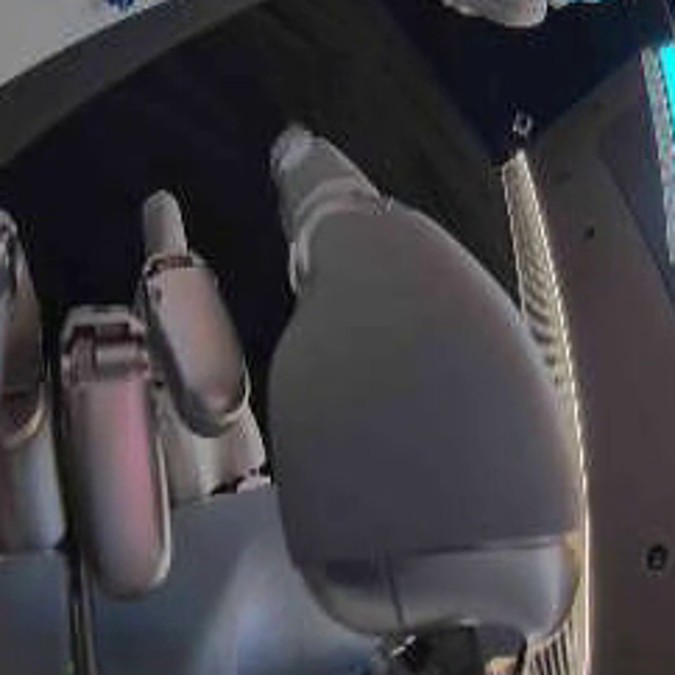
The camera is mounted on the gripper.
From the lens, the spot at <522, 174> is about 247 cm away.
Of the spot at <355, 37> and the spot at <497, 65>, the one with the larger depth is the spot at <497, 65>.
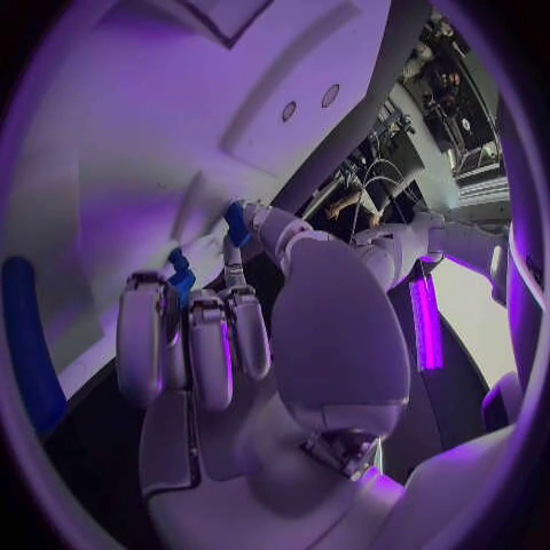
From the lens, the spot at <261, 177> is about 14 cm away.
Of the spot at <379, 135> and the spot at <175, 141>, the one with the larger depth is the spot at <379, 135>.
